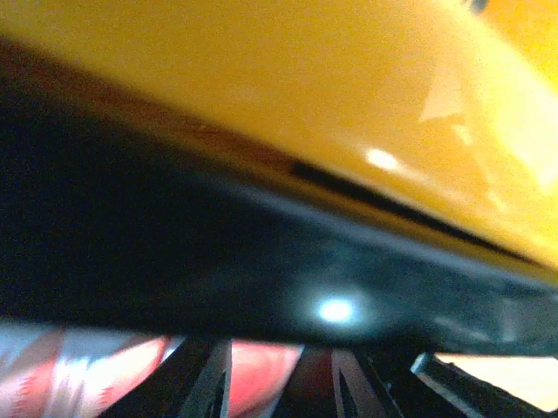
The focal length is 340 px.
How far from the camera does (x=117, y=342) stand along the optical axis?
0.288 ft

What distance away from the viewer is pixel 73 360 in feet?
0.280

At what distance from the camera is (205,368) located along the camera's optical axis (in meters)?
0.071

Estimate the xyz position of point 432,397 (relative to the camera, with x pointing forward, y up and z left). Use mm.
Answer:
(54, -30, -25)

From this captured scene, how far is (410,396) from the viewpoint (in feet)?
0.181

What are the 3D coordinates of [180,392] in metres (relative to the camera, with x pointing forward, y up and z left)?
(0.058, -0.031, 0.016)

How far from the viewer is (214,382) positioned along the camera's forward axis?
8.3cm

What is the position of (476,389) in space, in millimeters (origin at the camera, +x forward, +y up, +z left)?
(105, -56, -62)

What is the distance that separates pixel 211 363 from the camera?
77mm

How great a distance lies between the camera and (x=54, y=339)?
0.267 feet

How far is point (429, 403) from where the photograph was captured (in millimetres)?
53

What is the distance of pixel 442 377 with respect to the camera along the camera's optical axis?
11.1cm
